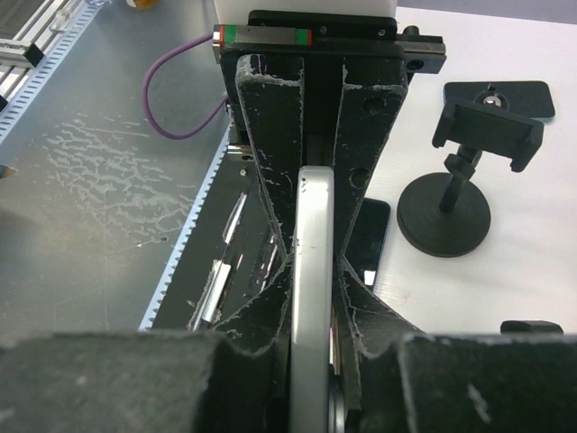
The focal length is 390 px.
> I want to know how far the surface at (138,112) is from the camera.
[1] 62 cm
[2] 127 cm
1
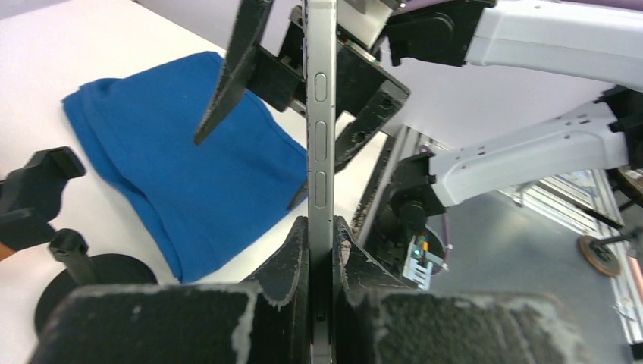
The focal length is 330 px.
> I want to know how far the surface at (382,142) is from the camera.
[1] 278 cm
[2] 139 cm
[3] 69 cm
3
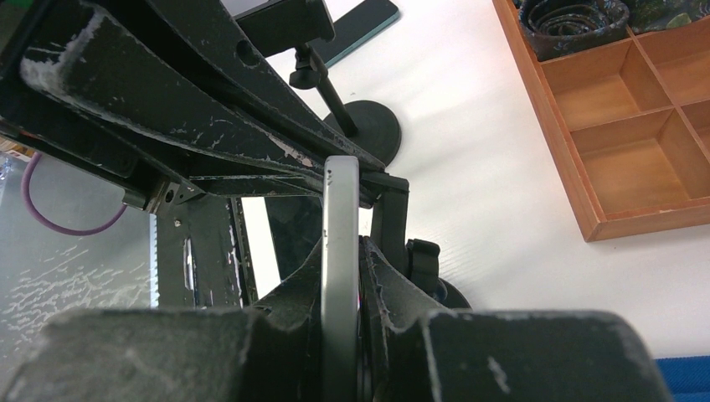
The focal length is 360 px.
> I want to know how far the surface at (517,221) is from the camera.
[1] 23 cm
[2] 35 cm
2
